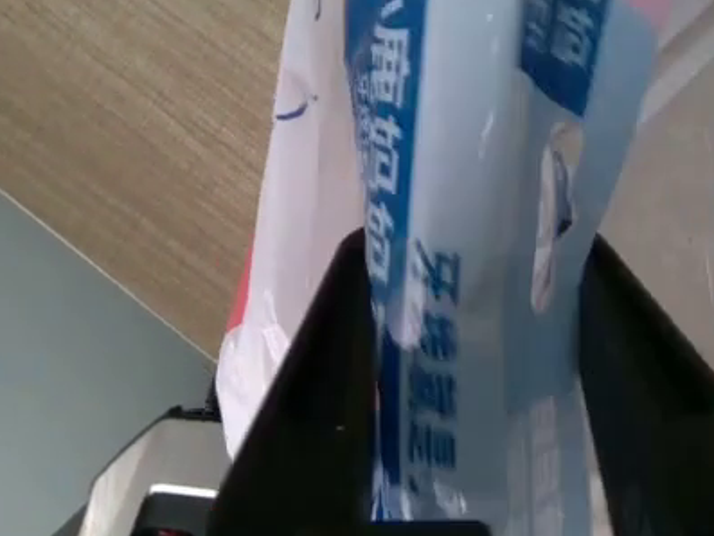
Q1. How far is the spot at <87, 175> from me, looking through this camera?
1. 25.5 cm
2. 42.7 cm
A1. 1. 25.5 cm

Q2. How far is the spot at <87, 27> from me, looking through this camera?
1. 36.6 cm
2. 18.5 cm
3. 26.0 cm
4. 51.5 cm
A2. 3. 26.0 cm

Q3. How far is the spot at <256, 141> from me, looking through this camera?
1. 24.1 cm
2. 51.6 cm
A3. 1. 24.1 cm

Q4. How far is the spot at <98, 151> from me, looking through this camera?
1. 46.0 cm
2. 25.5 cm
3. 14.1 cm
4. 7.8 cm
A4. 2. 25.5 cm

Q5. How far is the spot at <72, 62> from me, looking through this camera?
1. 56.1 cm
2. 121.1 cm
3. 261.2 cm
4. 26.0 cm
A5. 4. 26.0 cm

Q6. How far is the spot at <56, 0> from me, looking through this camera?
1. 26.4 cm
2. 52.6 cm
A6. 1. 26.4 cm

